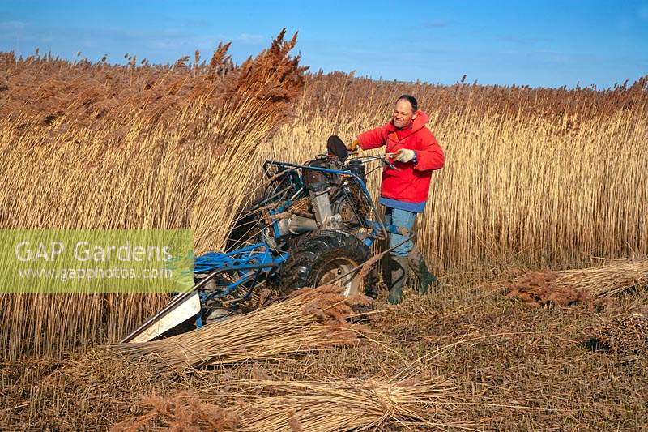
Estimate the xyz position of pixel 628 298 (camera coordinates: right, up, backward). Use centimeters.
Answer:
(294, -80, -672)

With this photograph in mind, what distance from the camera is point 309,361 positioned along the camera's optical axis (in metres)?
4.98

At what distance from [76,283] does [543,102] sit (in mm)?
7090

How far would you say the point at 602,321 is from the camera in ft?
18.6

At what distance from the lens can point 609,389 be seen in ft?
15.4

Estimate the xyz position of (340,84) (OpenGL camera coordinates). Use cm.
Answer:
(42, 330, -1748)

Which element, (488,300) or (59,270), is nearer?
(59,270)

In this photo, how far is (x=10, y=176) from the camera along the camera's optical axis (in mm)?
4840

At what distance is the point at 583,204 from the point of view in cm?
885

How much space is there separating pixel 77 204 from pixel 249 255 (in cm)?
138

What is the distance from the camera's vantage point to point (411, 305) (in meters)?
6.66

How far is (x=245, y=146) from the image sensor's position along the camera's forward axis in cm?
567

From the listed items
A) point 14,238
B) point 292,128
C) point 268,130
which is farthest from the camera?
point 292,128

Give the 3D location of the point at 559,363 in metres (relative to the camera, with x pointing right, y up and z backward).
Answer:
(1.75, -1.10, -5.16)

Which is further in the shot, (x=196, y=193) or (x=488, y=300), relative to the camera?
(x=488, y=300)

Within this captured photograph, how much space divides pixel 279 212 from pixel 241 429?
2.44 m

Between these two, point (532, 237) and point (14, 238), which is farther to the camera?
point (532, 237)

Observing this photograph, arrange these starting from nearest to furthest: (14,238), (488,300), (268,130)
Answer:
(14,238) < (268,130) < (488,300)

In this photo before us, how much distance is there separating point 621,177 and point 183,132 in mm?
6186

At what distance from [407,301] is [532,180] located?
111 inches

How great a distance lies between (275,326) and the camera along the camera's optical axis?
16.5ft

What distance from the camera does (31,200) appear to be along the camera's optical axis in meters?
4.89

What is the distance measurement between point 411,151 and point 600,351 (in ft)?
7.45
